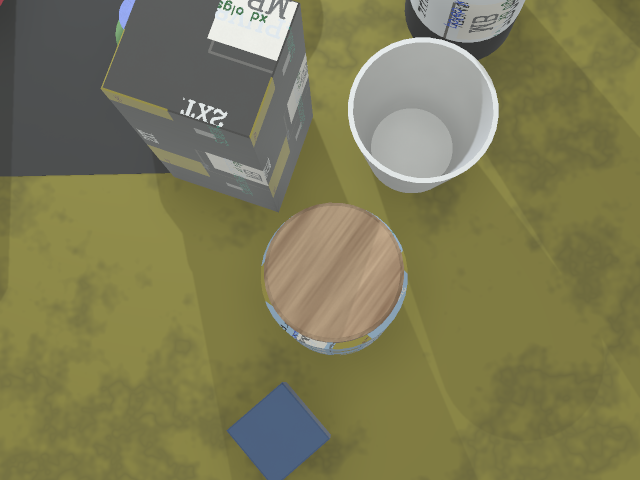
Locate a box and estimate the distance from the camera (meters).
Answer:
(217, 91), 0.450 meters

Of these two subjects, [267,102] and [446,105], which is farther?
[446,105]

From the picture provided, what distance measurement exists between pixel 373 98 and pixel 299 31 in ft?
0.42

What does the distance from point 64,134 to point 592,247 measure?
1.200 ft

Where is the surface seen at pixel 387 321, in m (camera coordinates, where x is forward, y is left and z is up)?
(0.503, -0.036, -0.043)

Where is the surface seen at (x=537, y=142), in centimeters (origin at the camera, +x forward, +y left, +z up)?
(64.7, -14.7, 6.6)

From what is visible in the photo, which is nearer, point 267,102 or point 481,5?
point 267,102

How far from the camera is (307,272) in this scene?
19.26 inches

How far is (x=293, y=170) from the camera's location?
64.5 cm

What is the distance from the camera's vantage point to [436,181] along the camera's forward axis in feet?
1.79

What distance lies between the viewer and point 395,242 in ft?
1.61

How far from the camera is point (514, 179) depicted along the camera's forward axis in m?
0.64

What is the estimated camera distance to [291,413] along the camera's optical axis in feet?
1.90

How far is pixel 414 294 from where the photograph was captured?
634 mm

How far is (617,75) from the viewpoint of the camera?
0.65 meters

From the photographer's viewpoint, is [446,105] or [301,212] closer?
[301,212]

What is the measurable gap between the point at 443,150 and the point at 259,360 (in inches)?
7.36

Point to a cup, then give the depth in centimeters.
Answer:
(422, 113), 64.7 centimeters
